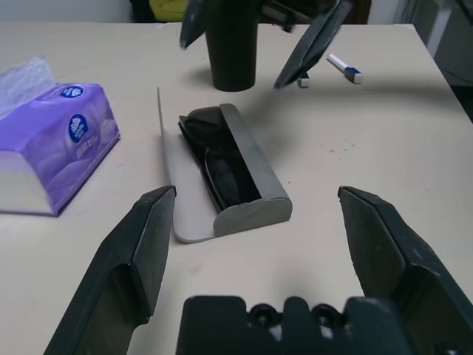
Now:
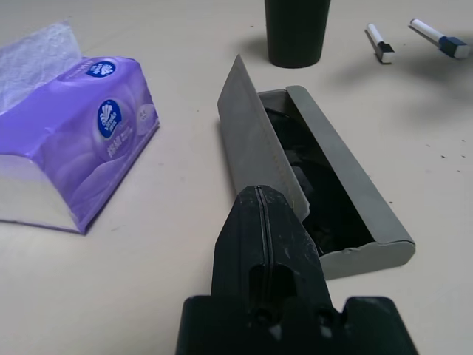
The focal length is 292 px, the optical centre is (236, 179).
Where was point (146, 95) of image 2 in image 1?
[108, 112]
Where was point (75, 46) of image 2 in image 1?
[49, 75]
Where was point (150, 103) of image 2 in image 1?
[112, 118]
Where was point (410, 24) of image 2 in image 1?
[327, 57]
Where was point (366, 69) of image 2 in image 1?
[288, 91]
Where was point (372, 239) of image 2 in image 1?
[260, 197]
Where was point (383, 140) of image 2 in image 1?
[292, 142]
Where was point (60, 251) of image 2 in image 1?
[37, 229]
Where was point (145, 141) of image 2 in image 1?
[108, 149]
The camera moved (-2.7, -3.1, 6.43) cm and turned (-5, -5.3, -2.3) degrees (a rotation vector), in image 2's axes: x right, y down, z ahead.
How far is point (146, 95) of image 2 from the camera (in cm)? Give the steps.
Match in image 1: (108, 112)
Lens distortion: small
With the camera's turn undone = (108, 112) rotated by (5, 5.3, 2.3) degrees = (140, 83)
Disparity in y = 83 - 95 = -12 px
Pixels from centre = 83 - 179 = -96 px
Depth = (focal length * move down - pixels from centre * move ahead) / disparity = (292 * (-3.1) - (-96) * 6.43) / (-12) = (-905.2 - (-617.28)) / (-12) = -287.92 / (-12) = 24.0 cm
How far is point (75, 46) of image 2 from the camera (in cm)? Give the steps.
Match in image 1: (49, 75)
Lens distortion: small
With the camera's turn undone = (49, 75) rotated by (5, 5.3, 2.3) degrees = (84, 45)
Disparity in x = 84 - 75 = 9 px, too small to triangulate
Depth: about 21.8 cm
